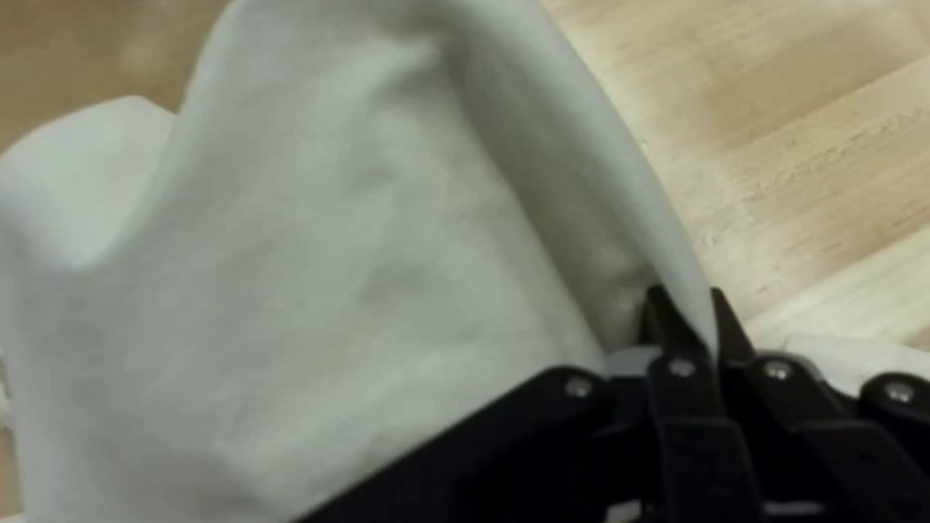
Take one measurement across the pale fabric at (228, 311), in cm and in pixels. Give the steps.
Real span ~ 16.4 cm
Opposite edges: (16, 439), (599, 90)
Apparent span = sqrt((599 - 16)**2 + (439 - 90)**2) = 679 px
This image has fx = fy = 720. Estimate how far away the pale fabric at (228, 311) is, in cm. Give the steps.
Distance = focal length * real span / apparent span = 720 * 16.4 / 679 = 17.4 cm
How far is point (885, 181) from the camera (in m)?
0.236
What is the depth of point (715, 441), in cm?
9.8
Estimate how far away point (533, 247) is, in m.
0.180
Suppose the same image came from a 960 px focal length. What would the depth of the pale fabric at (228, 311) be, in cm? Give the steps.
Distance = focal length * real span / apparent span = 960 * 16.4 / 679 = 23.2 cm
